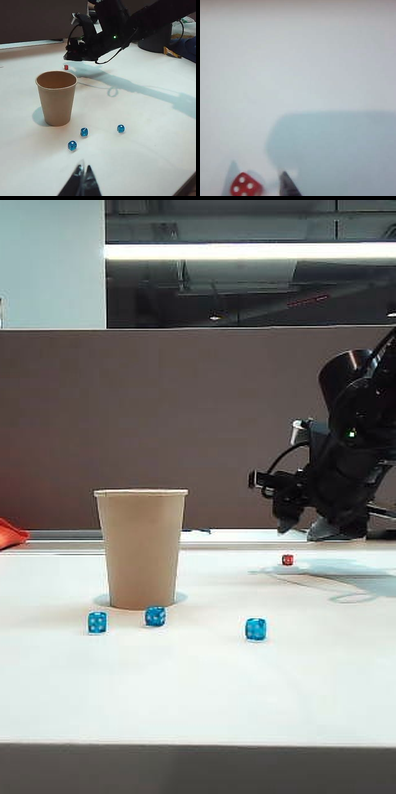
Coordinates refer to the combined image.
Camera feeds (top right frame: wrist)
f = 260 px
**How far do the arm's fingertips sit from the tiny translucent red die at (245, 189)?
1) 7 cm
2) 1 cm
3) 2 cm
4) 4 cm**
4

